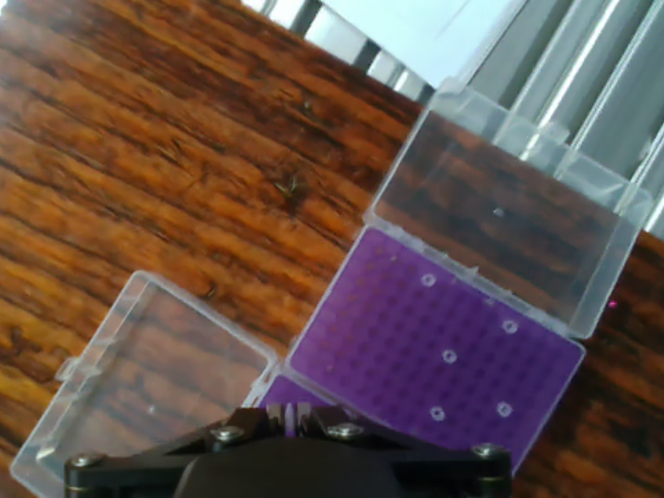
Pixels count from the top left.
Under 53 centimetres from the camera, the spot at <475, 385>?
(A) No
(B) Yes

(B)

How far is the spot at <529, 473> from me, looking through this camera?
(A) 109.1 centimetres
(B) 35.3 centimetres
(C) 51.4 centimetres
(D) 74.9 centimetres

(B)

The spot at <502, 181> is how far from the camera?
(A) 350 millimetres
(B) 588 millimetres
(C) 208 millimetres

(A)

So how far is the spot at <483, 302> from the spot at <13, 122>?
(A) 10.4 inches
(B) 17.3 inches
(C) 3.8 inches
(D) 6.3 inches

(A)

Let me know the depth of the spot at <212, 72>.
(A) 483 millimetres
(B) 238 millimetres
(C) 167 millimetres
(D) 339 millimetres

(D)

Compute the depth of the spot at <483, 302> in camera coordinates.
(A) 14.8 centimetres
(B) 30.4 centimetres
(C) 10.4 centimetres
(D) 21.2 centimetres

(B)

